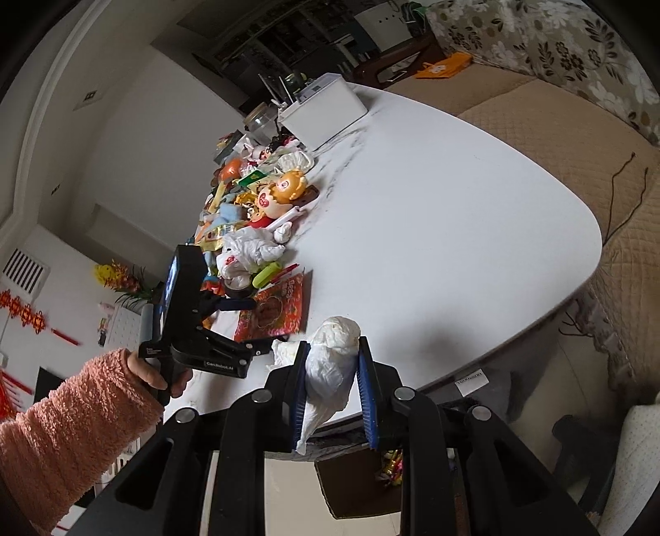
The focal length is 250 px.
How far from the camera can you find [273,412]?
0.238 ft

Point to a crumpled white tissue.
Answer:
[330, 363]

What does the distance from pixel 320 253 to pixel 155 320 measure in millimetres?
221

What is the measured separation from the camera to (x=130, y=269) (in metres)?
2.295

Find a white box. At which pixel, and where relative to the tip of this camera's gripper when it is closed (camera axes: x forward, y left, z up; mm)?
(322, 111), offset (296, 22, 388)

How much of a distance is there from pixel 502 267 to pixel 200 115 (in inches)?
137.75

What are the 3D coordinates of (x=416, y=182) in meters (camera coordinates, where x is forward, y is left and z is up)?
(0.274, -0.100, 0.124)

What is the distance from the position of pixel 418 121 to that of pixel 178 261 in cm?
38.9

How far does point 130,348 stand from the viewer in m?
2.018

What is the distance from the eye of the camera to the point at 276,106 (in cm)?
61.2

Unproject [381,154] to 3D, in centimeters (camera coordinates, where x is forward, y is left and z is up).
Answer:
(34.2, -7.4, 19.8)

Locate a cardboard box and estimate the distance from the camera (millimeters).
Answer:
(355,491), 544 millimeters

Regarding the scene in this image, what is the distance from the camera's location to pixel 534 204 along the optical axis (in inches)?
6.69

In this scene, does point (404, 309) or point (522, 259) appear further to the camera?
point (404, 309)

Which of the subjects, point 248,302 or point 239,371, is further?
point 248,302

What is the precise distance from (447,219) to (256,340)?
0.816ft

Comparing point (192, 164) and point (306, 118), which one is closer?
point (306, 118)

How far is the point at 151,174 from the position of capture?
8.561 feet

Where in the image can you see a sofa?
(578, 124)

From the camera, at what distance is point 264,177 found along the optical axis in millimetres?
426

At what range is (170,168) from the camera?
267.1 centimetres
